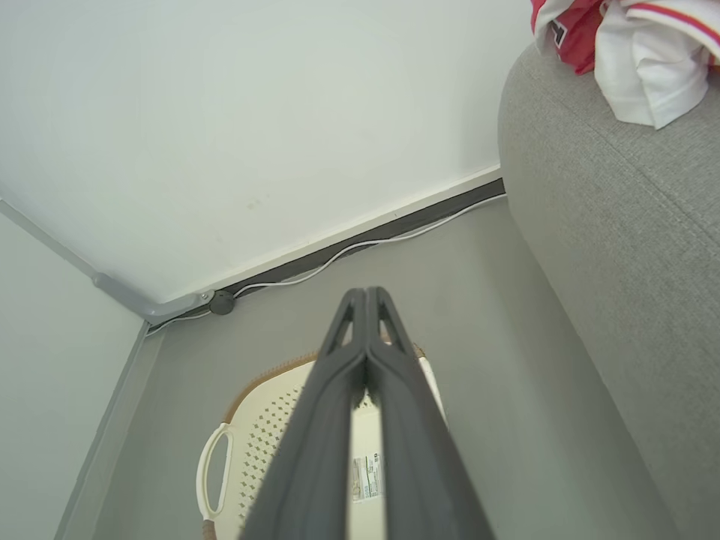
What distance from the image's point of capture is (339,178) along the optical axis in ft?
2.204

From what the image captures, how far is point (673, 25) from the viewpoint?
0.195m

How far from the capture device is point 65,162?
61.5 cm

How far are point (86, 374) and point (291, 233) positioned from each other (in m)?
0.472

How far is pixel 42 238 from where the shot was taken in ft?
2.264

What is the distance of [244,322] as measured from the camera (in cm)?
78.8

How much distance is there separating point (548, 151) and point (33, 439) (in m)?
0.817

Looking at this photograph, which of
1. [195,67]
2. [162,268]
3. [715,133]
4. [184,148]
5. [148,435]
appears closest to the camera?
[715,133]

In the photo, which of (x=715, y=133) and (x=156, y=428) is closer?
(x=715, y=133)

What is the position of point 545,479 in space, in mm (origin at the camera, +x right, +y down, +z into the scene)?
(193, 218, 384)

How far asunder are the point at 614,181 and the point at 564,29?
120 mm

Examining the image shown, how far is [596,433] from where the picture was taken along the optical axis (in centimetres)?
39.0

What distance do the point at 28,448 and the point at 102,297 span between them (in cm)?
30.9

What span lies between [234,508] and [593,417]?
0.410 meters

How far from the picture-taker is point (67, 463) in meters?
0.597

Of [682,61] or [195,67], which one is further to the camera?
[195,67]

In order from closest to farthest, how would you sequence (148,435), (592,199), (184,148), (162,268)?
(592,199), (184,148), (148,435), (162,268)

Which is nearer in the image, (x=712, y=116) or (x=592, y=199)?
(x=712, y=116)

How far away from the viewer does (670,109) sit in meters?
0.214

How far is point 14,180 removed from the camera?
0.628 meters

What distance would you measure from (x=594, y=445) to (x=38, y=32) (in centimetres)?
86.8

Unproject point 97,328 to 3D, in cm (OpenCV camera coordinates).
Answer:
(-53.4, 11.9, 73.4)

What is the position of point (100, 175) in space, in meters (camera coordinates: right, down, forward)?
(-0.459, -0.167, 0.637)
